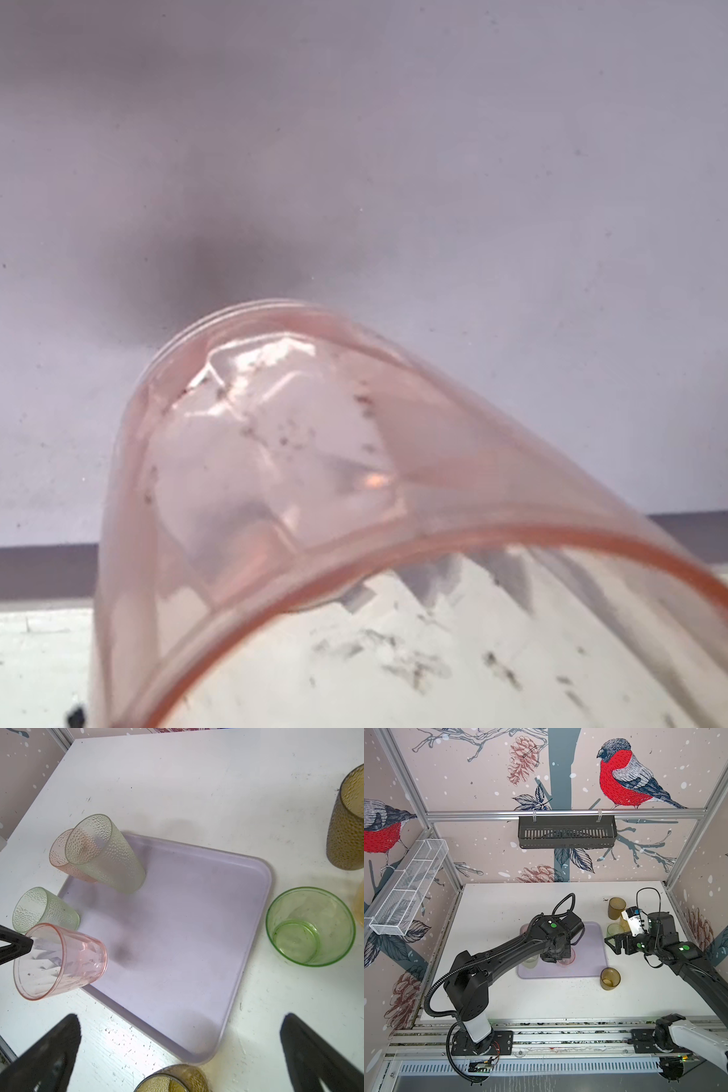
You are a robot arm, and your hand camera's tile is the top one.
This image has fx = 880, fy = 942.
Which is more close to camera, the spot at pixel x=695, y=143 or the spot at pixel x=94, y=87?

Should be the spot at pixel x=94, y=87.

From this vantage point, how far off is the spot at pixel x=77, y=342?

Somewhere near 7.8 inches.

The spot at pixel x=281, y=76 to the spot at pixel x=695, y=143, how far?

About 3.8 inches.

Roughly how far is the spot at pixel x=94, y=87 from the spot at pixel x=77, y=342 in the actual scene?

Estimated: 2.2 inches.

If you stretched a string from the spot at pixel x=6, y=268 straight to the spot at pixel x=722, y=223, how long would it be?

Looks like 6.6 inches.

does the spot at pixel x=281, y=76 exceed 16 inches in distance from the camera
(Y/N)

N

Range to the spot at pixel x=722, y=223?

About 9.4 inches from the camera.

Say the depth of the spot at pixel x=6, y=268.

The spot at pixel x=6, y=268 sits about 7.5 inches away.

